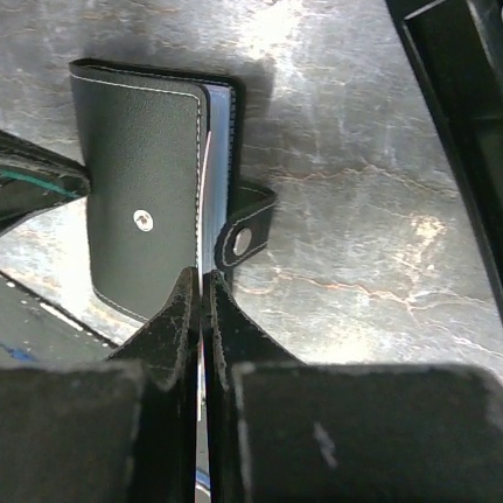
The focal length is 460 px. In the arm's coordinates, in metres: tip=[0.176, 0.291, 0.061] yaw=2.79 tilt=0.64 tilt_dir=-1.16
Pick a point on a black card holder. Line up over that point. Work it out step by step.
Black card holder: pixel (142, 117)
Going straight down, the gripper lands at: (221, 255)
Offset right in the picture ≈ -0.033 m
Offset up in the picture ≈ 0.046 m
Picture right, in the arm's axes = (cos(yaw), sin(yaw)) = (cos(2.79), sin(2.79)) = (-0.939, 0.344)
Picture up, in the arm's axes = (-sin(yaw), cos(yaw)) = (-0.344, -0.939)
Move = offset right · picture right + offset up · picture up = -0.033 · (-0.939, 0.344) + 0.046 · (-0.344, -0.939) = (0.015, -0.055) m
New position = tip + move = (0.176, 0.291) + (0.015, -0.055) = (0.191, 0.236) m
Distance to move = √(0.015² + (-0.055)²) = 0.057 m
Lined up before moving (within 0.02 m)? 0.057 ≥ 0.02, so no
